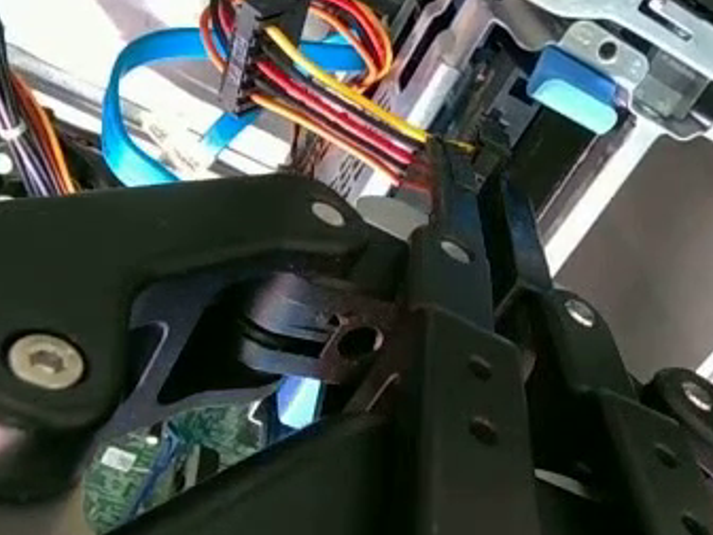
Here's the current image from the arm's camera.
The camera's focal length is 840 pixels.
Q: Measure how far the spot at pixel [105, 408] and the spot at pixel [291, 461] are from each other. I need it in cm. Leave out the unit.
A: 1.9
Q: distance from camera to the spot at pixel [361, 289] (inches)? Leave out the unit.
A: 4.4
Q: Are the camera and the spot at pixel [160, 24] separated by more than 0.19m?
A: Yes
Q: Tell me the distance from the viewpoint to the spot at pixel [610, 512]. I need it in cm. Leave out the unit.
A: 9.0
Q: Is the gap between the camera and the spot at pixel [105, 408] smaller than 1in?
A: No
